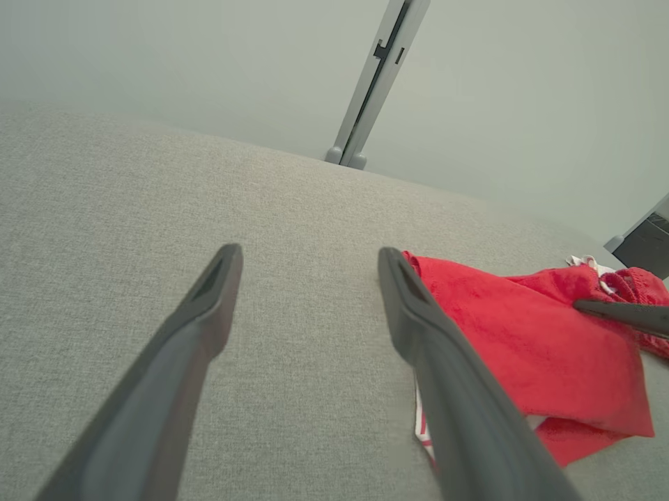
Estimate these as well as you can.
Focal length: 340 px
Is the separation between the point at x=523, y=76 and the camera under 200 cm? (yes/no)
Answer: yes
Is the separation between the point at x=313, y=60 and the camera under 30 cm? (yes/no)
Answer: no
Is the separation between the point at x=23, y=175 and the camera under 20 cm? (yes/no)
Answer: no
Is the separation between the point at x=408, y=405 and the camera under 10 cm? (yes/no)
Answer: no
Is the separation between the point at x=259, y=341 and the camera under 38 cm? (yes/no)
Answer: yes
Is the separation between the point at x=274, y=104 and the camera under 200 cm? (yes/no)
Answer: yes
